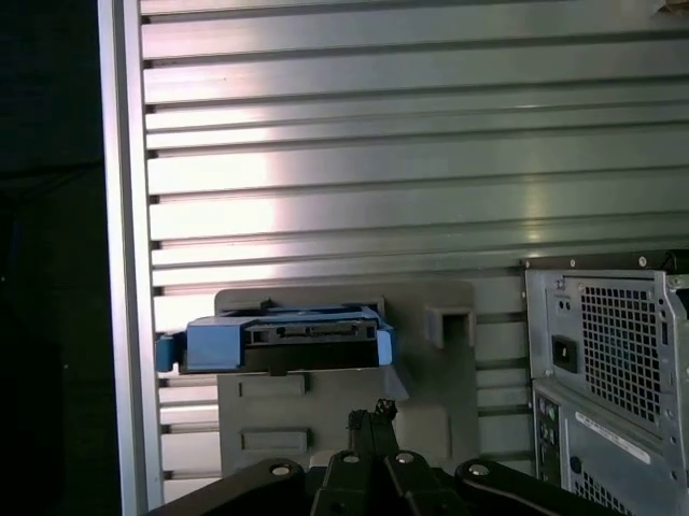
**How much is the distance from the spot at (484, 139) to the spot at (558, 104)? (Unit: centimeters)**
Roughly 7.1 centimeters

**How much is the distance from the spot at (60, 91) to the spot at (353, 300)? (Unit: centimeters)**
Roughly 128.3 centimeters

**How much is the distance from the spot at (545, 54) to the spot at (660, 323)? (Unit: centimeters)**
Roughly 26.8 centimeters

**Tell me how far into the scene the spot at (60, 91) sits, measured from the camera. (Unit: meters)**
Roughly 1.201 meters

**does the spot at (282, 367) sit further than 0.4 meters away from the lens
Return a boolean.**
False

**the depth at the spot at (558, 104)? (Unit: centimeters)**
Roughly 36.6 centimeters

